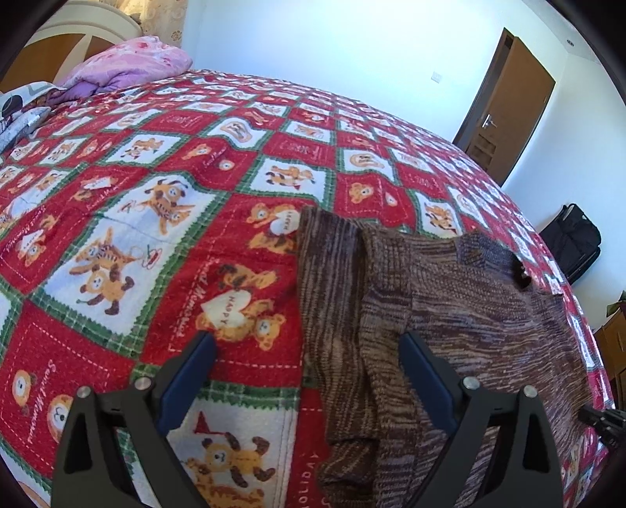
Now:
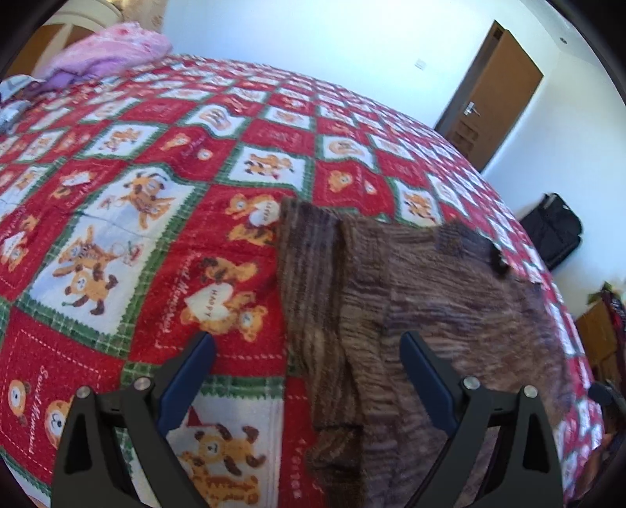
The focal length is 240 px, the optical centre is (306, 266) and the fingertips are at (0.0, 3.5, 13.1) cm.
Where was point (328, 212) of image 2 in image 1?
[349, 221]
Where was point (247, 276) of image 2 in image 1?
[266, 283]
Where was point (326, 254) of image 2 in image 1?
[347, 262]
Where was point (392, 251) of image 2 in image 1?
[413, 260]
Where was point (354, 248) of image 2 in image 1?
[375, 257]
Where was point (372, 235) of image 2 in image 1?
[393, 245]
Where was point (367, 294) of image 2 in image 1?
[387, 304]
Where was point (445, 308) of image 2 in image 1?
[467, 319]
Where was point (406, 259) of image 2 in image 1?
[428, 269]
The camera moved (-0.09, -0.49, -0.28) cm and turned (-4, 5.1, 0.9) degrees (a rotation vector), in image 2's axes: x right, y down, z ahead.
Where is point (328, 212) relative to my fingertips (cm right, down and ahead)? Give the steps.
Same point in image 1: (349, 221)
Lens distortion: small
With the camera's turn undone = (349, 221) rotated by (4, -5.1, -0.9) degrees = (327, 204)
Disparity in y = 204 − 212 = -8 px, too small to triangulate
Estimated depth ≈ 15.5 cm
Right of the camera = (x − centre x) × depth / focal length = (328 − 306) × 15.5 / 240 = 1.4 cm
Down from the camera = (y − centre y) × depth / focal length = (212 − 266) × 15.5 / 240 = -3.5 cm
From the fingertips = (right, down, depth) − fingertips = (1.4, -3.5, 15.5) − (0.0, 3.5, 13.1) = (1.4, -7.0, 2.4) cm
Between the fingers? no
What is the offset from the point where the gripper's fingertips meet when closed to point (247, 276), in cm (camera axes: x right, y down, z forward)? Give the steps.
Same point in image 1: (266, 283)
Lens distortion: small
With the camera's turn undone = (266, 283) rotated by (4, -5.1, -0.9) degrees = (244, 267)
Disparity in y = 267 − 276 = -9 px, too small to triangulate
Estimated depth ≈ 14.3 cm
Right of the camera = (x − centre x) × depth / focal length = (247 − 306) × 14.3 / 240 = -3.5 cm
Down from the camera = (y − centre y) × depth / focal length = (276 − 266) × 14.3 / 240 = 0.6 cm
From the fingertips = (right, down, depth) − fingertips = (-3.5, 0.6, 14.3) − (0.0, 3.5, 13.1) = (-3.5, -2.9, 1.2) cm
Between the fingers? no
